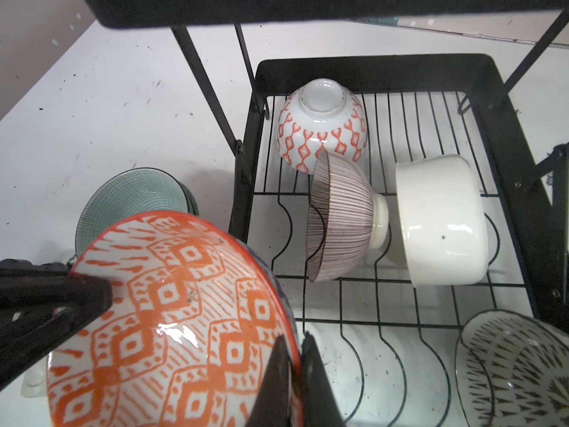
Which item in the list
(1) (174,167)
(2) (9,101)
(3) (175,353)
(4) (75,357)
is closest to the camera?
(4) (75,357)

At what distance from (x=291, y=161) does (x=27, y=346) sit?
0.240m

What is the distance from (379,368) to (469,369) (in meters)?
0.078

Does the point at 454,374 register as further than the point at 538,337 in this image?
Yes

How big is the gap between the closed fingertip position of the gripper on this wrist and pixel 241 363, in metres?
0.052

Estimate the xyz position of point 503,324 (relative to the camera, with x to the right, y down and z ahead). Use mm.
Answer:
(176, 83, 186)

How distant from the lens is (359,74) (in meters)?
0.305

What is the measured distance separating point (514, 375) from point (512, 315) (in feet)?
0.217

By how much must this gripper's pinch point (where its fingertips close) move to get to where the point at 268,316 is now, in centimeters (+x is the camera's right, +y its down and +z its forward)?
(-1.1, 0.0, 2.8)

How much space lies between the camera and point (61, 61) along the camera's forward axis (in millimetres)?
472

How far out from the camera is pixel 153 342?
13.9 centimetres

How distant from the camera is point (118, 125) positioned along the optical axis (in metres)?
0.390

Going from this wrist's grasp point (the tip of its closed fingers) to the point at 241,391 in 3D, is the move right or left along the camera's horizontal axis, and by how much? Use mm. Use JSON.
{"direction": "left", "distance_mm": 25}

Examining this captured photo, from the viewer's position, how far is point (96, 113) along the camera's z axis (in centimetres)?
40.6

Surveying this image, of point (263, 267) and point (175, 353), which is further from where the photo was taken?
point (175, 353)

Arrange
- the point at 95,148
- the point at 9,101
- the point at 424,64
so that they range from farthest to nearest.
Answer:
the point at 9,101, the point at 95,148, the point at 424,64

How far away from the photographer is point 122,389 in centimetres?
12.6

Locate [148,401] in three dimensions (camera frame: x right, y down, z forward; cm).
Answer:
(-7.0, 9.1, 12.9)

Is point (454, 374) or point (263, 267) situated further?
point (454, 374)

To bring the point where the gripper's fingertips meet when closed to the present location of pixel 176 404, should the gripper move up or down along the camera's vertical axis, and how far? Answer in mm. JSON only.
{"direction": "down", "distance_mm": 45}

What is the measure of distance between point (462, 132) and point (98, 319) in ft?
1.323

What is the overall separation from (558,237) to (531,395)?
0.120 metres

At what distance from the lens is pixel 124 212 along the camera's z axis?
0.277m

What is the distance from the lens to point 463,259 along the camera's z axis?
165 mm

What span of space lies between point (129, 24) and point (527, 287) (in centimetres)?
32.5

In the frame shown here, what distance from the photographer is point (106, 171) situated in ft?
1.173

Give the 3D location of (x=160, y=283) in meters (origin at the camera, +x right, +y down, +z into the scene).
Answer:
(-0.068, 0.036, 0.136)
